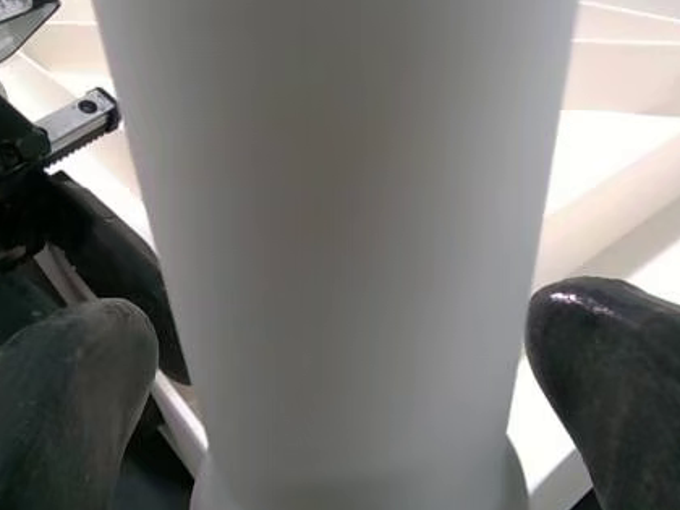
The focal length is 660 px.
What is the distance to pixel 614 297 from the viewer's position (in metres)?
0.089

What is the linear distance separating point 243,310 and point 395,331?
0.048ft

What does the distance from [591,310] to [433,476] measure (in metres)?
0.031

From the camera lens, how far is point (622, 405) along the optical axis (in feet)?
0.251

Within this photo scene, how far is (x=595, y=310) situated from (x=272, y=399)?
4.5 cm

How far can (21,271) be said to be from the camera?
194 mm

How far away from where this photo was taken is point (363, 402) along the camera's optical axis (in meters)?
0.066

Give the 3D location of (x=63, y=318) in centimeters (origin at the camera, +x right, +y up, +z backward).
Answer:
(-3.7, -0.9, -8.5)

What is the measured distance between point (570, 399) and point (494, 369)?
0.017 metres

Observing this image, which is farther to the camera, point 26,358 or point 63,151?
point 63,151

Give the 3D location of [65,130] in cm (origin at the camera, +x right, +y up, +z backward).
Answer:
(-7.7, 3.5, -17.8)

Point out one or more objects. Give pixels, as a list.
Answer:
- leg (350, 201)

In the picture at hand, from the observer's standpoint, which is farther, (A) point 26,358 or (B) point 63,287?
(B) point 63,287

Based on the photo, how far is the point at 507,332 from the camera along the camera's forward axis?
0.073 meters

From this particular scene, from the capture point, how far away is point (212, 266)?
6.1 cm

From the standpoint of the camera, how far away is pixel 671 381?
0.073 metres

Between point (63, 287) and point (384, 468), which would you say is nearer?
point (384, 468)

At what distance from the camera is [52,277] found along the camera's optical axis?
0.198 m
